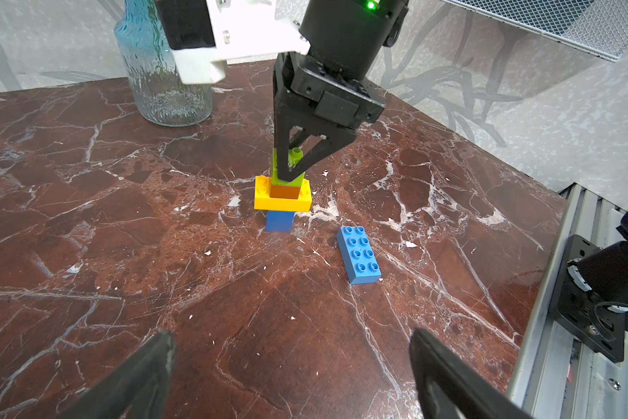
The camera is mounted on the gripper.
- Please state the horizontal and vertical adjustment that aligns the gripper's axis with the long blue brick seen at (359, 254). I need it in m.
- Move 0.078 meters to the right and 0.080 meters down.
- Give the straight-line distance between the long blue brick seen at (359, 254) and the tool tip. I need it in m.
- Looks like 0.194 meters.
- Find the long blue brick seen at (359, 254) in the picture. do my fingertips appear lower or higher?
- In the picture, the fingertips appear lower than the long blue brick seen at (359, 254).
